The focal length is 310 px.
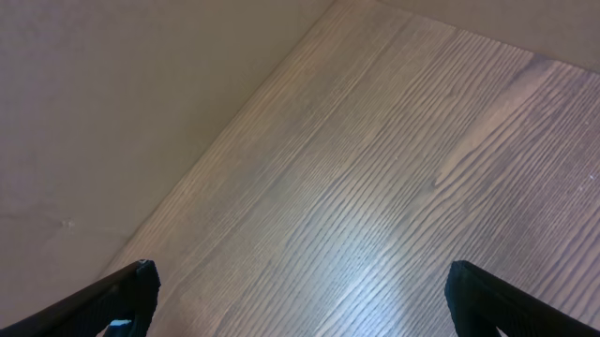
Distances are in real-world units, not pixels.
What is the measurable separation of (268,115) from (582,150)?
46.8 centimetres

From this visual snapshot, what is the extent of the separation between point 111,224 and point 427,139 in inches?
22.06

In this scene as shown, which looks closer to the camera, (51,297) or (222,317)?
(222,317)

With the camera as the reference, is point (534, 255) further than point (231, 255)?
No

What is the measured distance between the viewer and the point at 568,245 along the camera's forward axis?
35.8 cm

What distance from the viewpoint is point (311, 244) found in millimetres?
465

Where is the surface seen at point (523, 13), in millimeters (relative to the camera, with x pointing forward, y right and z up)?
(424, 319, 217)

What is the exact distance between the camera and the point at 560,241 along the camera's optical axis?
36.2cm

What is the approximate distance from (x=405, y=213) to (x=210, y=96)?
38.2 centimetres

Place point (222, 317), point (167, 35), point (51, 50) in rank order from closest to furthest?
1. point (51, 50)
2. point (167, 35)
3. point (222, 317)

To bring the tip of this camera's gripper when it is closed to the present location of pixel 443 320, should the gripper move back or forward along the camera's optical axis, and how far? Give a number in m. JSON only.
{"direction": "forward", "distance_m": 0.280}

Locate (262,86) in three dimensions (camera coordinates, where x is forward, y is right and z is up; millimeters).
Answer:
(609, -69, 162)

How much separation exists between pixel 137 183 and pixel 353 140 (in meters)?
0.387

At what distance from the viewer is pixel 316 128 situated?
1.748 feet

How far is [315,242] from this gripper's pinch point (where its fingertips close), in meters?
0.379

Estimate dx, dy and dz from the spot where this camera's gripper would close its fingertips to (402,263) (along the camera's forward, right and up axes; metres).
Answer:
(0.318, 0.144, -0.096)

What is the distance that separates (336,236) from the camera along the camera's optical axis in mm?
457

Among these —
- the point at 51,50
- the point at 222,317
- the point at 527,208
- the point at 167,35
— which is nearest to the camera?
the point at 51,50

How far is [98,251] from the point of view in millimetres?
564

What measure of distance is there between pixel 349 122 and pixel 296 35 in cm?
22.5

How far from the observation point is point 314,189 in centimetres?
49.5

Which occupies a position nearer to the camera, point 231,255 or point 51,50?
point 51,50

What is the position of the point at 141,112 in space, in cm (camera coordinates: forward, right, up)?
(47.2, -24.3, 8.5)

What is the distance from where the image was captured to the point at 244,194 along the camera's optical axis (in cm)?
53.8

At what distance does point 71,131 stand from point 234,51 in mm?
277

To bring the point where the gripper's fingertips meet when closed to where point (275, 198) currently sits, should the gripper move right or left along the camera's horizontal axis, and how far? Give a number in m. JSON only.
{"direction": "left", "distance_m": 0.037}

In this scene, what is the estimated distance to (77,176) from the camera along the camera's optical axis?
45.8 cm
